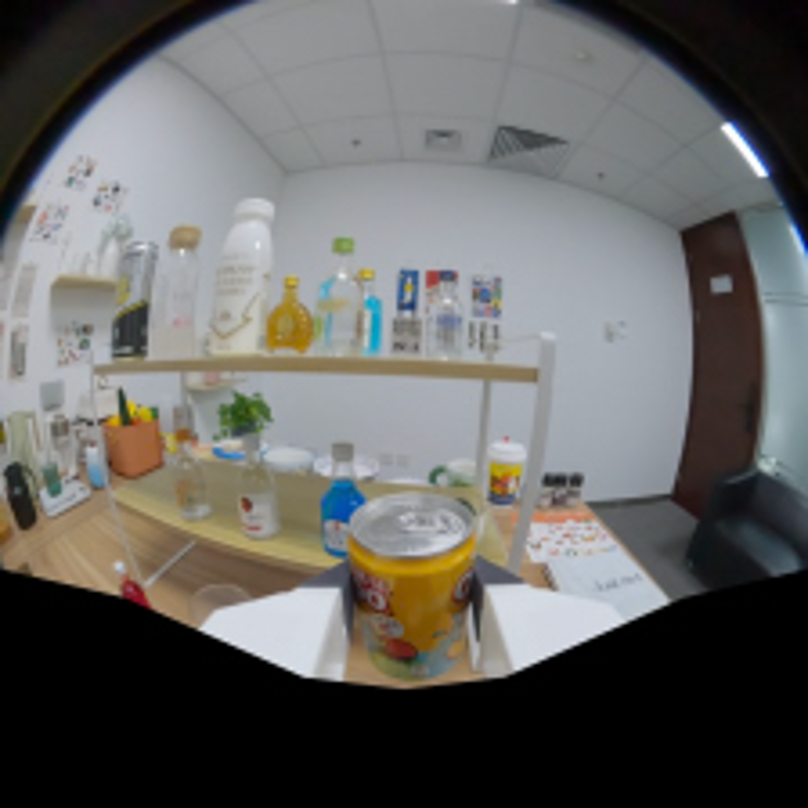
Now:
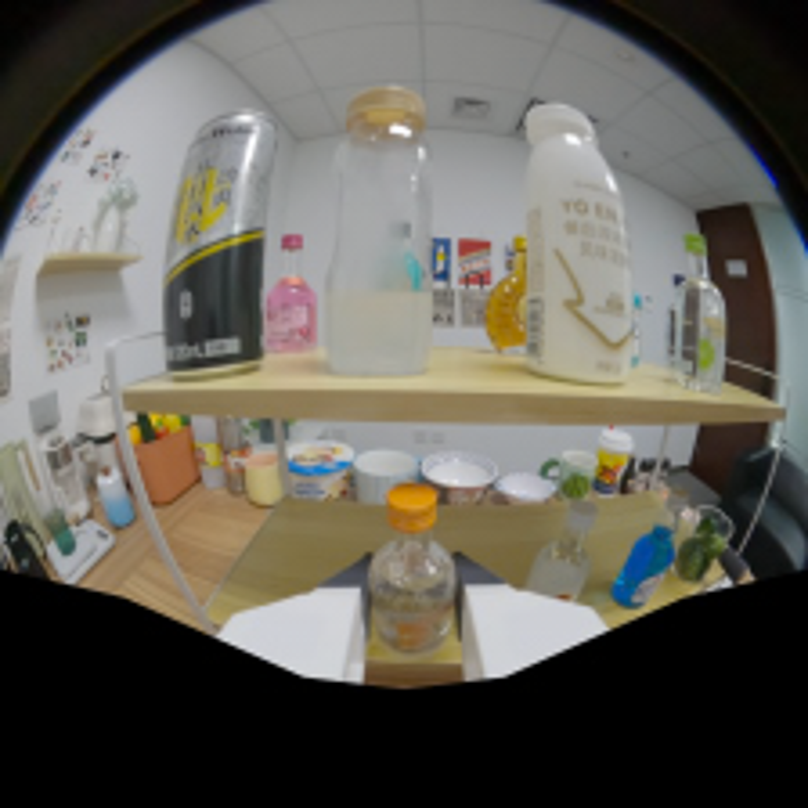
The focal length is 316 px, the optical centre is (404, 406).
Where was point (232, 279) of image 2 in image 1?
[130, 323]
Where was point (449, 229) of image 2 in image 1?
[417, 260]
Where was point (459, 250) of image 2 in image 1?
[427, 281]
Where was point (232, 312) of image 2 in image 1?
[129, 336]
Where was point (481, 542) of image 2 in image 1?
hidden
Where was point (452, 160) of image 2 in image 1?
[426, 193]
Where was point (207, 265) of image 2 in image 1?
[122, 317]
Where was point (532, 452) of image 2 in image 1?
hidden
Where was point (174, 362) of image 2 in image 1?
[111, 355]
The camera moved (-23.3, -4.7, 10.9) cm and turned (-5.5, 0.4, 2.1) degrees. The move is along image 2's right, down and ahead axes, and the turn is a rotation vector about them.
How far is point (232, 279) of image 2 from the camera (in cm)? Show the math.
Same point in image 1: (130, 323)
Lens distortion: too large to triangulate
Estimated depth ~ 11.4 cm
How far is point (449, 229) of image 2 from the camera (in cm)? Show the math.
Same point in image 1: (417, 260)
Lens distortion: too large to triangulate
Estimated depth ~ 170.6 cm
